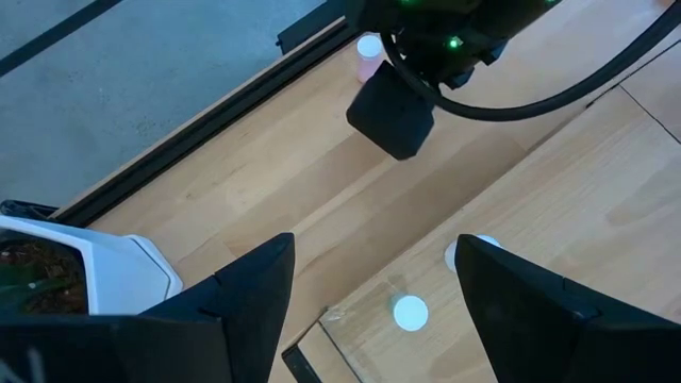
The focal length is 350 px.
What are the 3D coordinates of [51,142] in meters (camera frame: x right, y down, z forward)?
(-1.109, -0.200, 1.292)

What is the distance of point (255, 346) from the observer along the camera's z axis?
0.249 ft

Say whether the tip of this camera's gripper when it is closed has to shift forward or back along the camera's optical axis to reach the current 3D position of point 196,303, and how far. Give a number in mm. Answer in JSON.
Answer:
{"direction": "back", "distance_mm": 46}

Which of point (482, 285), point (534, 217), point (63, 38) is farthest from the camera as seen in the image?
point (63, 38)

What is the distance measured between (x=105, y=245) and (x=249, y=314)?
272 mm

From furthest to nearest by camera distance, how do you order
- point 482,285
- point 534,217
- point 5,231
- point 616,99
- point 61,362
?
point 616,99 > point 534,217 > point 5,231 > point 482,285 > point 61,362

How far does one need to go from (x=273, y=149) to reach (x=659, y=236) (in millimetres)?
412

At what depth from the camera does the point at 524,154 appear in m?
0.40

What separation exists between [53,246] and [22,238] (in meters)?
0.03

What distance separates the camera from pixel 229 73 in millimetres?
1349

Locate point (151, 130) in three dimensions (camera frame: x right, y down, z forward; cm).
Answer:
(-73.0, -24.4, 130.0)

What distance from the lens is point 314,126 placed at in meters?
0.41

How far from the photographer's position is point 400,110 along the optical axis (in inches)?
9.92

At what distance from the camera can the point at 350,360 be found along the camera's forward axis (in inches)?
12.52

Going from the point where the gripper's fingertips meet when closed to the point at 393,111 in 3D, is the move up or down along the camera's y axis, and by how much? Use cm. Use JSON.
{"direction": "up", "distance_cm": 8.0}

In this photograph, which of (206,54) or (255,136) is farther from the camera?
(206,54)

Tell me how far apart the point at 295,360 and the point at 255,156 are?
265 mm

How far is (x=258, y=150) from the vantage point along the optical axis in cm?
40.9

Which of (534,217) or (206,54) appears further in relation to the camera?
(206,54)

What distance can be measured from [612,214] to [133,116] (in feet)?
4.87

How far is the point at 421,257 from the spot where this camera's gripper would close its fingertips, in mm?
240

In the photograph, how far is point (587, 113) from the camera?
0.36m

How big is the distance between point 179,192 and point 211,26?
1258 mm

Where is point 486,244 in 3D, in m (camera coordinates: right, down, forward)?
(0.040, 0.014, 0.095)

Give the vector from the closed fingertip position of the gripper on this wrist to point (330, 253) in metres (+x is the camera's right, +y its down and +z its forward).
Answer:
(-0.025, 0.047, 0.273)

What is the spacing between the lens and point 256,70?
1349 mm
